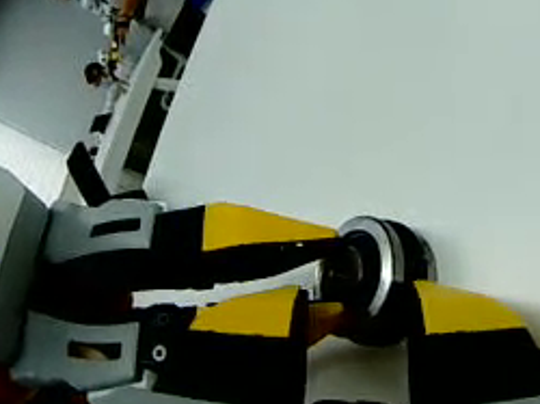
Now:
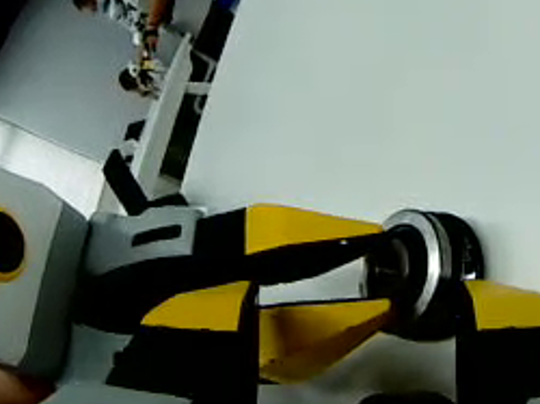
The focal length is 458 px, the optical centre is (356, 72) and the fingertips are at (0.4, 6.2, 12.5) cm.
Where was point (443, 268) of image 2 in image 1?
[396, 274]
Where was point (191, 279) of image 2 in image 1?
[149, 273]
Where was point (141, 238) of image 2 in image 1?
[100, 229]
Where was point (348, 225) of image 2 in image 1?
[304, 228]
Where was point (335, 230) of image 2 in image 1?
[291, 232]
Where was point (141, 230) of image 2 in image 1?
[100, 221]
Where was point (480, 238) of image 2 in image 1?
[434, 248]
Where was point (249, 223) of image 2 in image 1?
[207, 221]
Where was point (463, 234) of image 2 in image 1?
[417, 243]
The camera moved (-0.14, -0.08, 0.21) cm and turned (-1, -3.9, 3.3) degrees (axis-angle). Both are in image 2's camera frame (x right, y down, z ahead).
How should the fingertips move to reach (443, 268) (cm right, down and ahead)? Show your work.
Same point in image 1: (396, 274)
Lens distortion: too large to triangulate
Estimated depth: about 12.3 cm
Right of the camera: about 2.5 cm
Down from the camera: about 5.7 cm
From the fingertips = (right, down, depth) - fingertips = (2.5, 5.7, 12.3) - (0.4, 6.2, 12.5) = (2.1, -0.5, -0.2) cm
Between the fingers? maybe
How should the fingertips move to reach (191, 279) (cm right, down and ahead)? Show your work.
Same point in image 1: (149, 273)
Lens distortion: too large to triangulate
Estimated depth: about 15.1 cm
Right of the camera: about -6.2 cm
Down from the camera: about 7.8 cm
From the fingertips = (right, down, depth) - fingertips = (-6.2, 7.8, 15.1) - (0.4, 6.2, 12.5) = (-6.6, 1.6, 2.6) cm
Between the fingers? no
